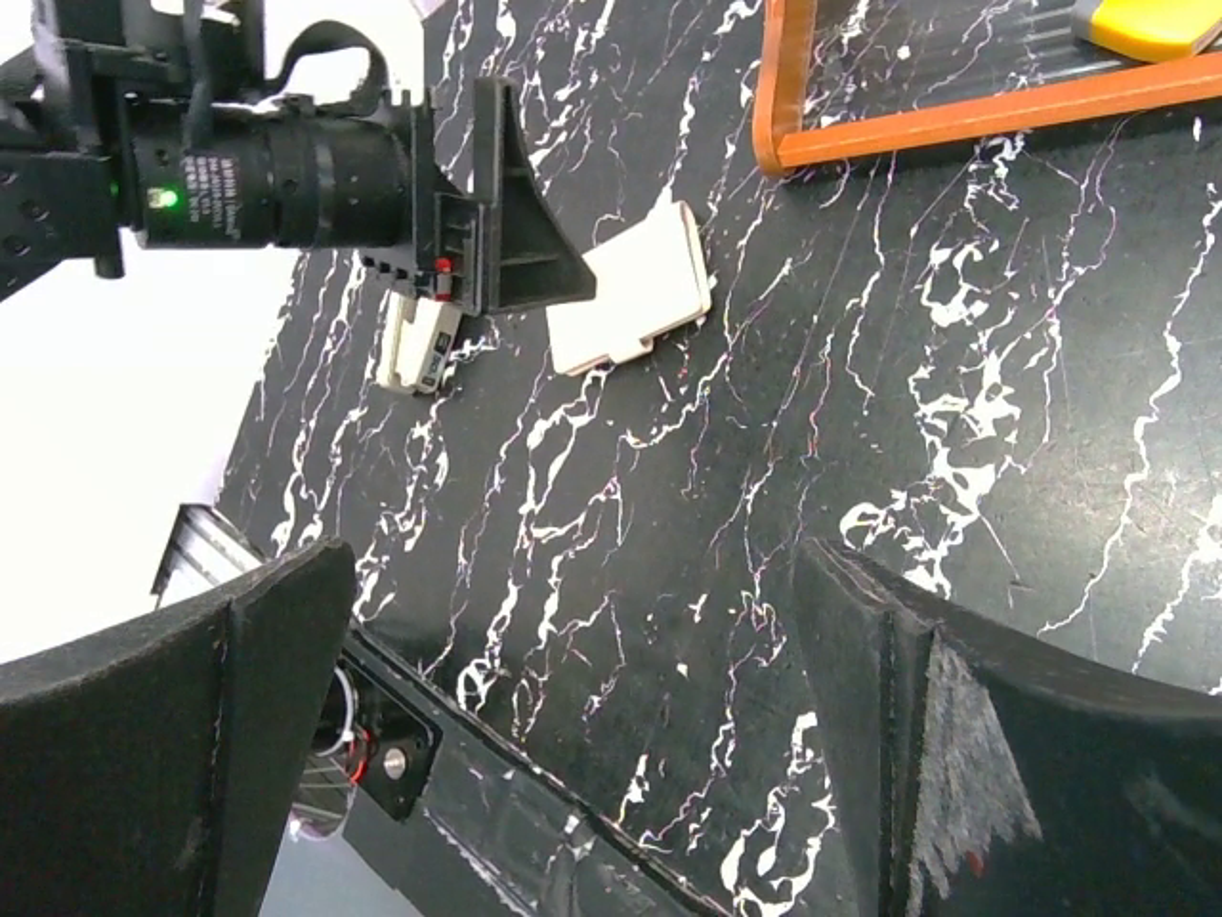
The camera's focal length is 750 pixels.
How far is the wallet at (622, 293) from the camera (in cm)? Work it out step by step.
Actual size ≈ 10.8 cm
Opposite edges: (551, 337), (701, 246)
Size in pixels = √((701 - 551)² + (337 - 246)²) = 175 px
Distance = focal length × actual size / size in pixels = 750 × 10.8 / 175 = 46.3 cm
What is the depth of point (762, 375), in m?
0.406
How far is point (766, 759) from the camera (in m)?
0.371
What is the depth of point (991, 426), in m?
0.339
